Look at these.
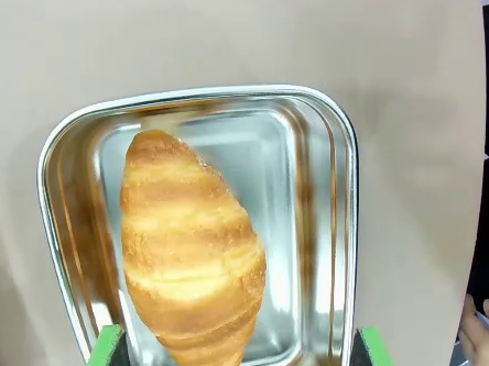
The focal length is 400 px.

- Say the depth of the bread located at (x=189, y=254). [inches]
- 6.5 inches.
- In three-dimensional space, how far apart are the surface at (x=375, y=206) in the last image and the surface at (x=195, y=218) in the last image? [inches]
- 4.5 inches.
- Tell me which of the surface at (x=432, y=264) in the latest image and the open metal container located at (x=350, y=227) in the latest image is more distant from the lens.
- The surface at (x=432, y=264) in the latest image.
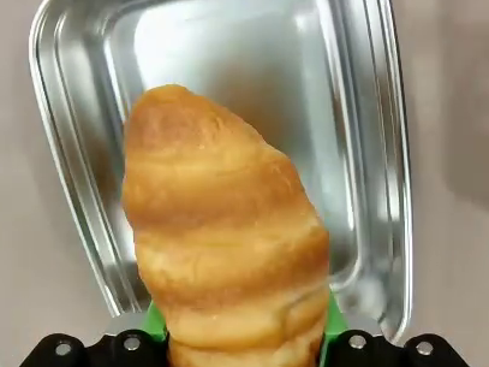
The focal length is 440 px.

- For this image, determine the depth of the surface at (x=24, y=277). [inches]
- 9.4 inches.
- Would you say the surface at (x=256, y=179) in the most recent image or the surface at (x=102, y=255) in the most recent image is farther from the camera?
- The surface at (x=102, y=255) in the most recent image.
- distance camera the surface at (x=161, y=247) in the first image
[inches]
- 6.5 inches.
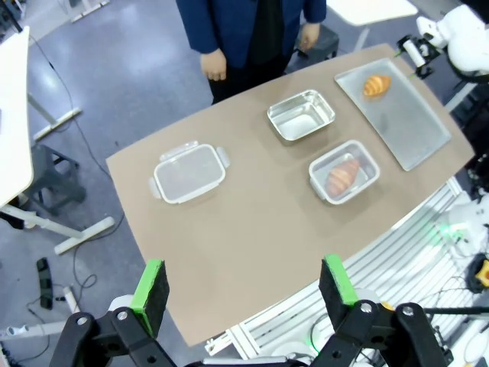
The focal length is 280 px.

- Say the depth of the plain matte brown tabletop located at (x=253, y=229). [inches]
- 28.4 inches.
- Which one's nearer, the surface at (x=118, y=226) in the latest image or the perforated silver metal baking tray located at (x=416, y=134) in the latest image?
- The perforated silver metal baking tray located at (x=416, y=134) in the latest image.
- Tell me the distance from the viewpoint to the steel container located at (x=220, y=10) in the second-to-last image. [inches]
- 7.1 inches.
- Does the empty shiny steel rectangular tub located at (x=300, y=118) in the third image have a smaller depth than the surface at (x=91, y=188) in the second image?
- Nope.
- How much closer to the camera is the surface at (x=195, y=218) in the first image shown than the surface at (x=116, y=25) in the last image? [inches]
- 82.1 inches.
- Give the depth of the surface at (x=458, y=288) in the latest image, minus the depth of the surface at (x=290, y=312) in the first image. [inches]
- 21.8 inches.
